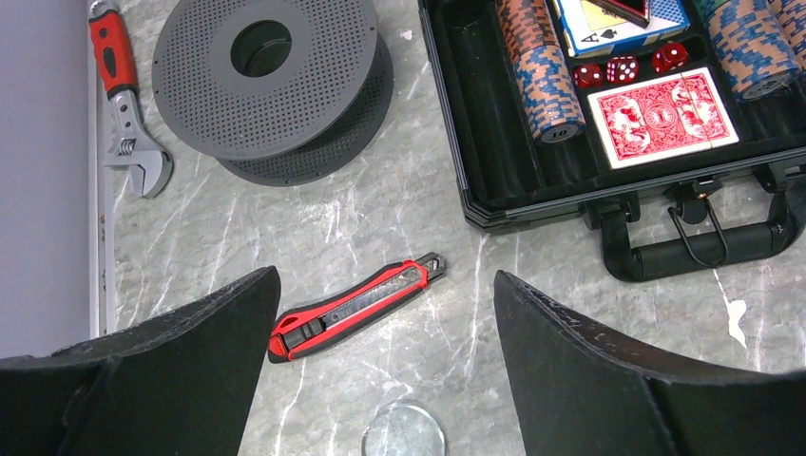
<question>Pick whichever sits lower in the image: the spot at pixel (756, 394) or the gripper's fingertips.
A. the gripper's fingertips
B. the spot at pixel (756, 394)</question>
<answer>B</answer>
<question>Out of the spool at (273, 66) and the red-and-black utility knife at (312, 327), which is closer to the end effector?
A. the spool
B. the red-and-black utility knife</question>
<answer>B</answer>
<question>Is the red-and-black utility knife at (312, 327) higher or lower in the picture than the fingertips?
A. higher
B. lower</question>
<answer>B</answer>
